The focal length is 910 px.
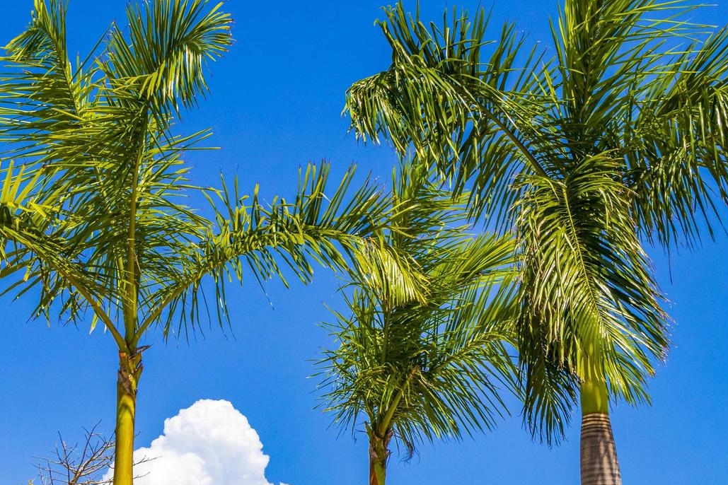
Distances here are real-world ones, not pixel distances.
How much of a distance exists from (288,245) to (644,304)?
2874 millimetres

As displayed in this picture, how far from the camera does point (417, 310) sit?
1023 centimetres

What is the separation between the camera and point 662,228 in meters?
7.41

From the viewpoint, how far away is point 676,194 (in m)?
7.25

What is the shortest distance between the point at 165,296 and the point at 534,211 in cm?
326

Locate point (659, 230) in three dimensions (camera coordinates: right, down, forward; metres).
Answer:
(2.40, -0.10, 7.42)

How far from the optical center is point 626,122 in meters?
7.40

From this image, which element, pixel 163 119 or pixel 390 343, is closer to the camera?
pixel 163 119

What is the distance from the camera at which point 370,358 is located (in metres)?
10.3

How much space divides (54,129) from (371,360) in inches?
175

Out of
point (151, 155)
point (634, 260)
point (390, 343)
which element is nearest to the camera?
point (634, 260)

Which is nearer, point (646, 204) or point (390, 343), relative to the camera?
point (646, 204)

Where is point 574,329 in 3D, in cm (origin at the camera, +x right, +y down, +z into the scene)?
(149, 62, 646)

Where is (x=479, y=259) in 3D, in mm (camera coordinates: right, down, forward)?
(1295, 196, 10230)

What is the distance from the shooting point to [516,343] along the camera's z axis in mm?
9252

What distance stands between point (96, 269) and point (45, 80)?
5.35 feet

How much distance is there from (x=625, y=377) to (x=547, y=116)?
2.28m

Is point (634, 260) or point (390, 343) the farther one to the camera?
point (390, 343)

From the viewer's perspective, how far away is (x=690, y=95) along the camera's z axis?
703cm

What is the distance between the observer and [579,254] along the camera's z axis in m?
6.73

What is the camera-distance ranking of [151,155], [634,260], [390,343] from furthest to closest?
[390,343] > [151,155] > [634,260]

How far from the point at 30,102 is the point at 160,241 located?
5.19 feet

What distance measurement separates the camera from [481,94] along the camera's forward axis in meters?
7.65
